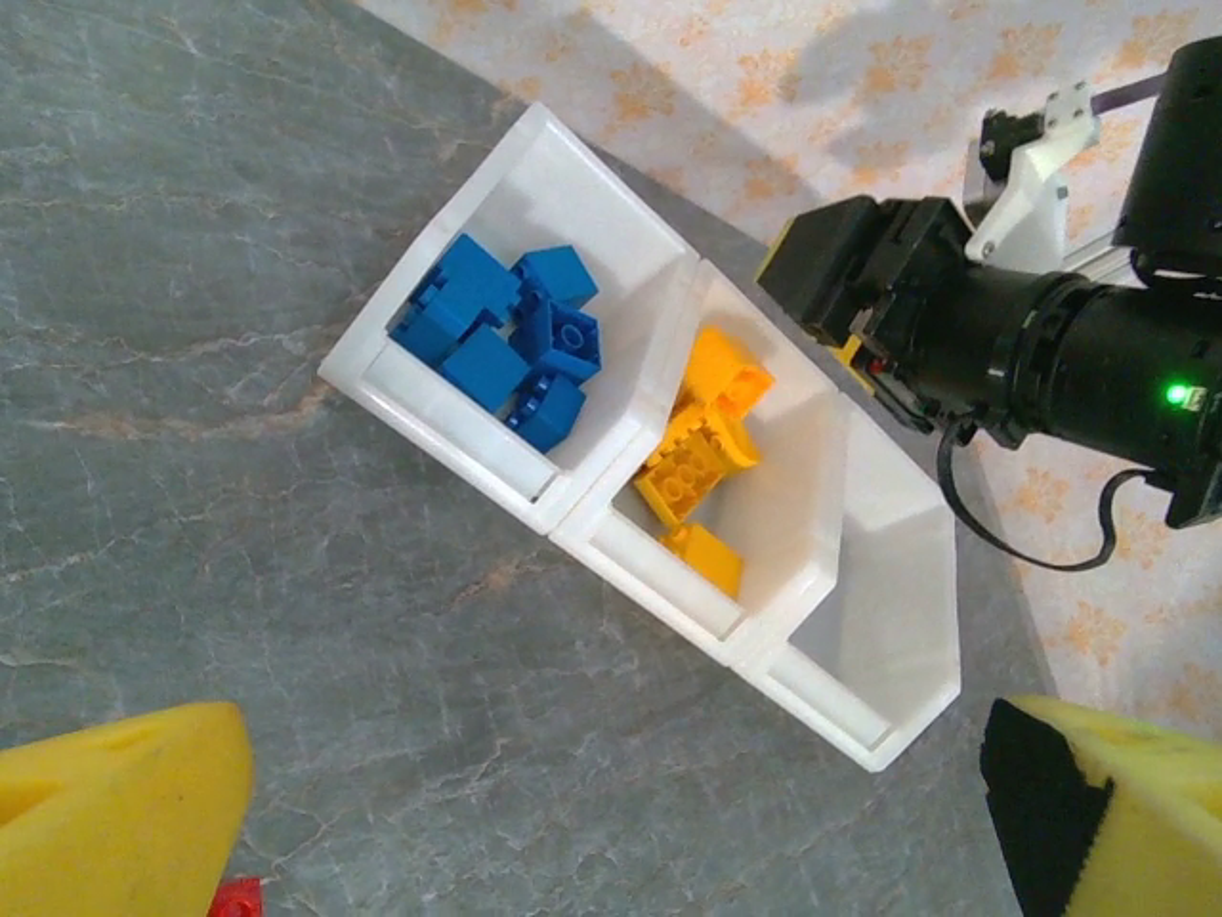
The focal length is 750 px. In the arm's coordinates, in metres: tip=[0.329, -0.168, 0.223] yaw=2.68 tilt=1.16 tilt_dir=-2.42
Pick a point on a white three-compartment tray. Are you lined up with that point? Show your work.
White three-compartment tray: pixel (842, 629)
Spot straight below the gripper: (177, 850)
Error right in the image ~ 0.358 m
Error up in the image ~ 0.147 m
Image right, in the arm's axes = (cos(yaw), sin(yaw)) = (cos(2.68), sin(2.68)) = (-0.895, 0.445)
Image up, in the arm's axes = (-sin(yaw), cos(yaw)) = (-0.445, -0.895)
Move = error right * image right + error up * image up = 0.358 * (-0.895, 0.445) + 0.147 * (-0.445, -0.895) = (-0.386, 0.028) m
New position = tip + move = (0.329, -0.168) + (-0.386, 0.028) = (-0.057, -0.140) m
Distance to move = sqrt((-0.386)**2 + 0.028**2) = 0.387 m
Lined up (within 0.02 m)? 0.387 >= 0.02, so no
